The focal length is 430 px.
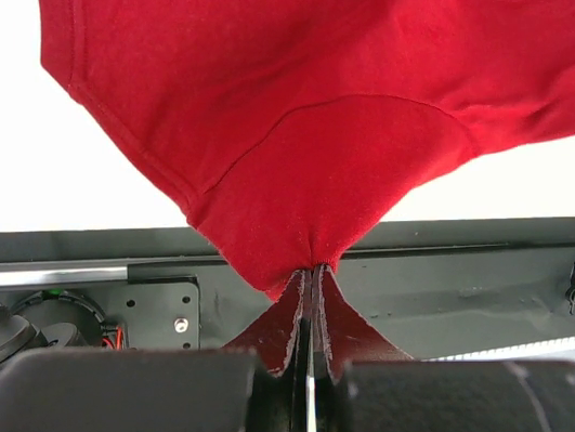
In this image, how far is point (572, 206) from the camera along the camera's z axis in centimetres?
43.5

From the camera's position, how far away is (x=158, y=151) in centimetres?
28.1

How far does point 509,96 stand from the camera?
30.5 centimetres

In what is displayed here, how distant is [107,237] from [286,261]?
0.647 feet

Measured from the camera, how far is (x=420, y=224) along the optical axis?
0.390 m

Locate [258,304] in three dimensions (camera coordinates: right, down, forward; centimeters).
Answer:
(-2.4, 7.5, 36.0)

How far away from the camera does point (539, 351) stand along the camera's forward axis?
1.524 ft

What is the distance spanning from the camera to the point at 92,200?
310mm

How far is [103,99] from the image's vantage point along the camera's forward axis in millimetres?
280

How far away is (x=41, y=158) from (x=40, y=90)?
0.044m

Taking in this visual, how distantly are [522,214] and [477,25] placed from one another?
20.6 cm

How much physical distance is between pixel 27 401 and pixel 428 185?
14.95 inches

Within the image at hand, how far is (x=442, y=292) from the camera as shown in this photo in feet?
1.341

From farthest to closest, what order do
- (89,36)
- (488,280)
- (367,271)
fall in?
(488,280) → (367,271) → (89,36)

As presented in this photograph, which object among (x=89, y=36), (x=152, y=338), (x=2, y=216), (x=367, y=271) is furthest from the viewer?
(x=367, y=271)

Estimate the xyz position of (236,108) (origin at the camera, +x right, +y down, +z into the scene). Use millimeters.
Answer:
(-31, -67, 271)

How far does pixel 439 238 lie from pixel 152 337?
0.269 m

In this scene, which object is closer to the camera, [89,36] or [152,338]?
[89,36]

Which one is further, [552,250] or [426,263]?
[552,250]

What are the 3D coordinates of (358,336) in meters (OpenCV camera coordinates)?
(0.014, 0.024, 0.084)

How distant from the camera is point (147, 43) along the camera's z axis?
276mm

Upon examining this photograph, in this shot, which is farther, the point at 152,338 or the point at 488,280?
the point at 488,280

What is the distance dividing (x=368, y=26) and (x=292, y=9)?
5.2 centimetres
